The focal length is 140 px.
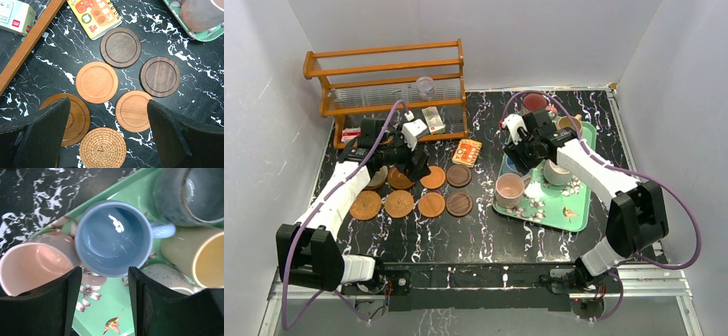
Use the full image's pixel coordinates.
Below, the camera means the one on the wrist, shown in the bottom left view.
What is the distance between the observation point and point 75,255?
0.569 feet

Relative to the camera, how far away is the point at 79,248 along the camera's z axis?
15.7 centimetres

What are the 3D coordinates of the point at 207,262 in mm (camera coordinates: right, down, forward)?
(160, 16, 231)

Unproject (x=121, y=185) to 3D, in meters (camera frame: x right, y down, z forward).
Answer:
(0.015, -0.105, 0.213)

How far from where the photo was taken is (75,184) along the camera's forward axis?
21.6cm

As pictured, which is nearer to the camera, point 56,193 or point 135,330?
point 135,330

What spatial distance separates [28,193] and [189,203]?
0.858 feet

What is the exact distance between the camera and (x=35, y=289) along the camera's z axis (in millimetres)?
82

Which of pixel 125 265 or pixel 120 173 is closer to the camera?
pixel 125 265

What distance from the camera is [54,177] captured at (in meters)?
0.21

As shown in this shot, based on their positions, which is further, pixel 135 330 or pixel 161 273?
pixel 161 273

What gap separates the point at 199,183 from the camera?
21.2 cm

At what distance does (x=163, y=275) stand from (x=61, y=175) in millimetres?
218

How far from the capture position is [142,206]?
233 mm

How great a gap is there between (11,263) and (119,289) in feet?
0.62

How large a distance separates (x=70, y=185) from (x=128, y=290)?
21.9cm

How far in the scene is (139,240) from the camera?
0.20 m

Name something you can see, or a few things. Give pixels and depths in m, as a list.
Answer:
- blue mug [114,236]: 0.243 m
